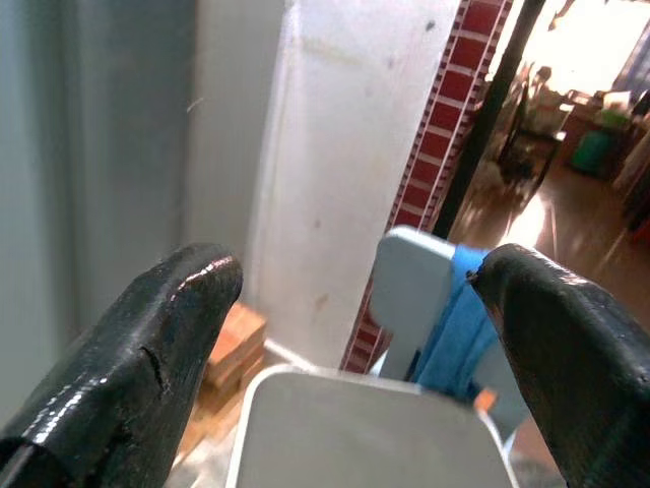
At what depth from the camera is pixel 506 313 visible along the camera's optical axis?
0.302 feet

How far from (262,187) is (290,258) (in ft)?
0.608

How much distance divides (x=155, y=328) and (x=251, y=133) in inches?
31.62

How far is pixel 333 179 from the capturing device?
880 mm

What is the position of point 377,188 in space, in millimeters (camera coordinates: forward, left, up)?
(844, -109, 102)

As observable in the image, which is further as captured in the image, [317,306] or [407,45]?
[317,306]

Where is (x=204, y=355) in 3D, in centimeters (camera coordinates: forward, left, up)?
(8.3, 2.4, -2.4)

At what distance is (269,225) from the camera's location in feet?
3.243

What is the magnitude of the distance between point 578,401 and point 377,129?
0.779m

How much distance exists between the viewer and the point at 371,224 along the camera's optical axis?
87.3 cm

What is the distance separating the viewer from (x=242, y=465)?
476 millimetres

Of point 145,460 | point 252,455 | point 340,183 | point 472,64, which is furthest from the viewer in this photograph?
point 340,183

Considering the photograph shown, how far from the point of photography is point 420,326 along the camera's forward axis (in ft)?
2.215

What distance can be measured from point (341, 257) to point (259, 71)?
425mm

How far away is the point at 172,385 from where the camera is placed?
2.69 inches

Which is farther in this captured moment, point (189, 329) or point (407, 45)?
point (407, 45)

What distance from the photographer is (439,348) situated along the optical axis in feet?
2.130

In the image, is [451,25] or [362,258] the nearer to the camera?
[451,25]

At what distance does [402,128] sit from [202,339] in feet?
2.497

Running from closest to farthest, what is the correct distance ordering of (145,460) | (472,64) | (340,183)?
(145,460) → (472,64) → (340,183)

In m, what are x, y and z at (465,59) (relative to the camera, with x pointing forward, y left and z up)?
(0.682, -0.236, 0.299)

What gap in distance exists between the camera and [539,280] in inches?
3.14

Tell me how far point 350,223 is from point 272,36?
40.2cm
